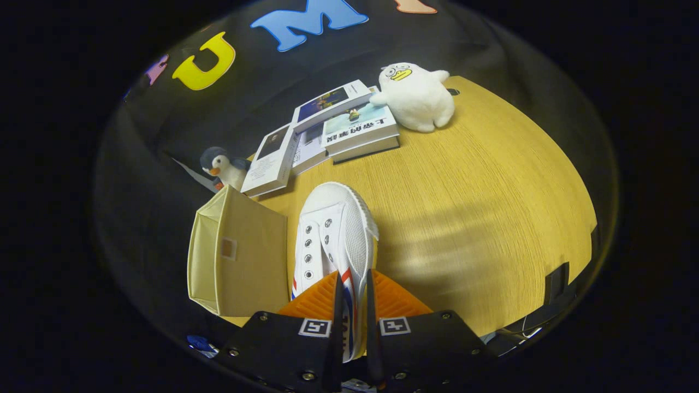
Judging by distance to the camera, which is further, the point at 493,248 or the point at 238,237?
the point at 238,237

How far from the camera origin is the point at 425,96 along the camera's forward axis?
280mm

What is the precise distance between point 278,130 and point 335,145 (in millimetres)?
347

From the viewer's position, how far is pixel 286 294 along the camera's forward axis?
310 millimetres

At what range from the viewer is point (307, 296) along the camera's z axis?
10.2cm

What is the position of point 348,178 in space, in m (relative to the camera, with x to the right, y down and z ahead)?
(-0.015, -0.063, 0.394)

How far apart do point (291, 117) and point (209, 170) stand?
1.504ft

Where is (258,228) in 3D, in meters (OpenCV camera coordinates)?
(-0.191, 0.058, 0.313)

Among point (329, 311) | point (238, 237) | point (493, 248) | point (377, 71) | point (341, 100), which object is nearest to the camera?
point (329, 311)

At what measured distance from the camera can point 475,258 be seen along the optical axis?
218 millimetres

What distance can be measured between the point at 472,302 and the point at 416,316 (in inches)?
8.55

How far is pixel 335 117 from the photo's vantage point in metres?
0.423

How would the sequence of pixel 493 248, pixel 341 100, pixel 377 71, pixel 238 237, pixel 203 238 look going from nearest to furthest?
pixel 493 248 < pixel 238 237 < pixel 203 238 < pixel 341 100 < pixel 377 71

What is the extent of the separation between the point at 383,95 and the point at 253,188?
42.1 cm

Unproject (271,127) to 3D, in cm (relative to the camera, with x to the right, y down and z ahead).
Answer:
(-40.0, -41.4, 71.6)

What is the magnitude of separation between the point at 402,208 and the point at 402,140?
0.632 ft

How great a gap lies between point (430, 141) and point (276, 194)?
44.0 cm

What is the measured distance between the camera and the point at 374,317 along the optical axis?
78 millimetres

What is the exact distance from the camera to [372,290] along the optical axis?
0.353 ft

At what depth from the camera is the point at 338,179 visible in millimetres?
405

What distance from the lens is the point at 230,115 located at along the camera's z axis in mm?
593

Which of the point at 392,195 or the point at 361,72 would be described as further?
the point at 361,72
